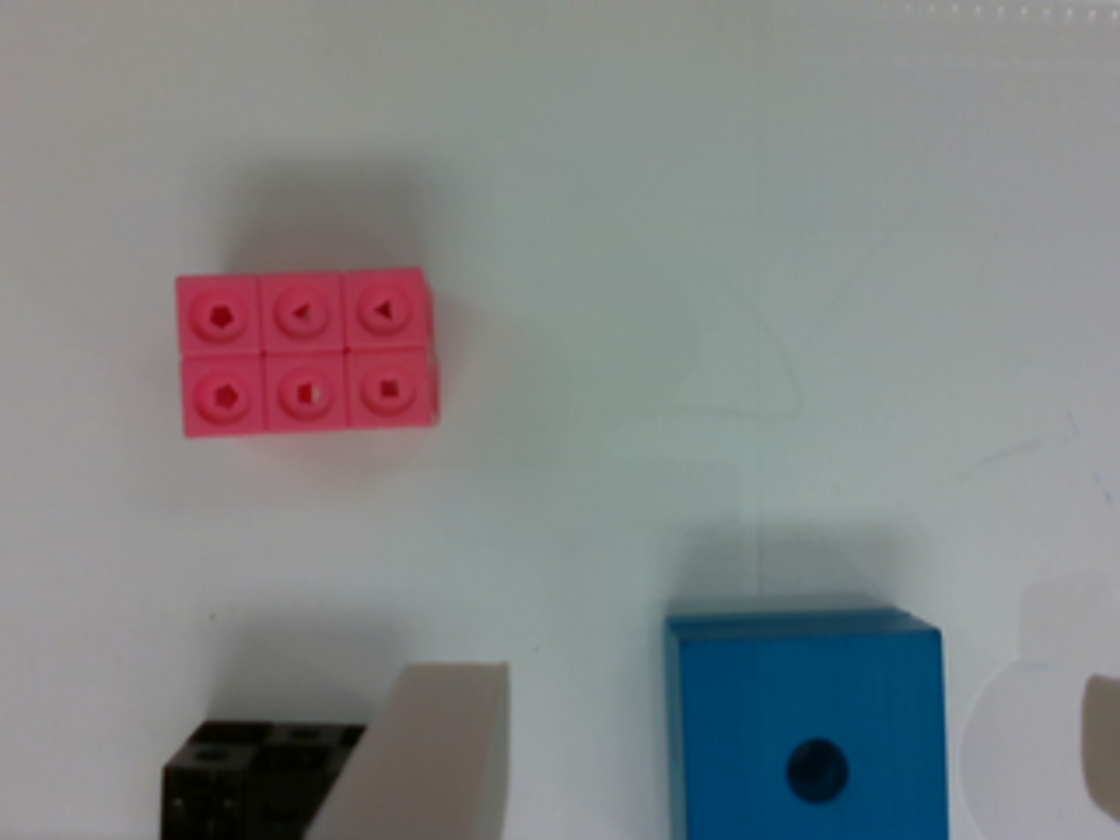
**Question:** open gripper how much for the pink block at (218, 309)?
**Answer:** 2 centimeters

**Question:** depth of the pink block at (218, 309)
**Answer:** 26 centimeters

